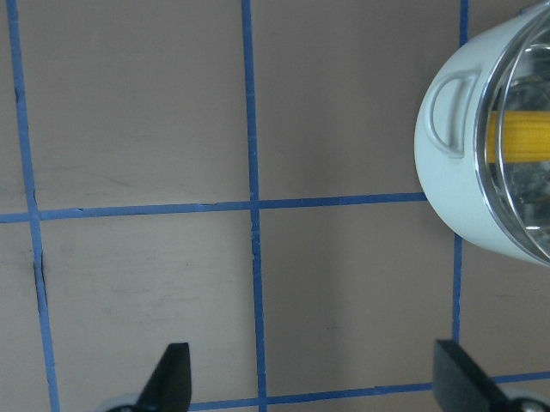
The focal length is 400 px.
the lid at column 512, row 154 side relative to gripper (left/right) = right
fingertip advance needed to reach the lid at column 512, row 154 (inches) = 8.6
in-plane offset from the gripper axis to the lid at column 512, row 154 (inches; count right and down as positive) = (8.2, -3.3)
